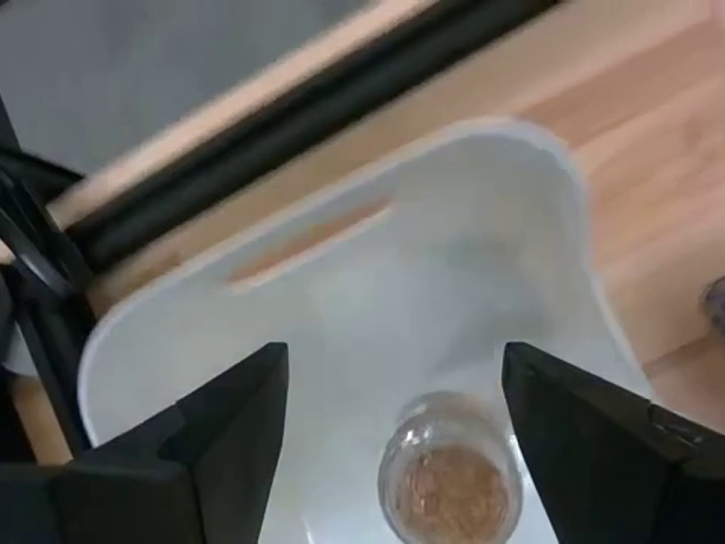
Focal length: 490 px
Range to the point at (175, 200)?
About 19.8 cm.
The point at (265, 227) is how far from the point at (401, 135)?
About 9.6 cm.
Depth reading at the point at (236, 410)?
About 7.3 cm.
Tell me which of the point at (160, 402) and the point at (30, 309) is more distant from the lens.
The point at (30, 309).
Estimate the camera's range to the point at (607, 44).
About 19.1 cm.
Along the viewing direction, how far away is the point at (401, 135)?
About 20.2 cm.
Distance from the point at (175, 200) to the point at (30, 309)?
About 7.7 cm.
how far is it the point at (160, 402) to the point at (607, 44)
About 20.6 cm.
